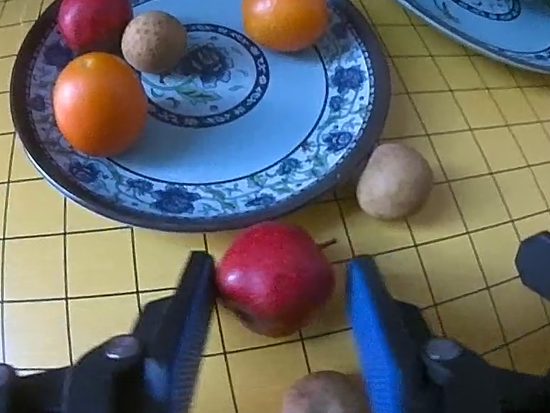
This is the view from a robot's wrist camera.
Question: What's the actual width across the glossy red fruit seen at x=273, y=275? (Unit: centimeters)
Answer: 2.8

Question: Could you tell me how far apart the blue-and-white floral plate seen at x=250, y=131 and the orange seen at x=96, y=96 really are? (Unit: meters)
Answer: 0.058

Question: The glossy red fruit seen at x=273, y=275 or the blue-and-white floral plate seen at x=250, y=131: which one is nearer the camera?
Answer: glossy red fruit

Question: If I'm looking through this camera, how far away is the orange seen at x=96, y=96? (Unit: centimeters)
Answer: 12.2

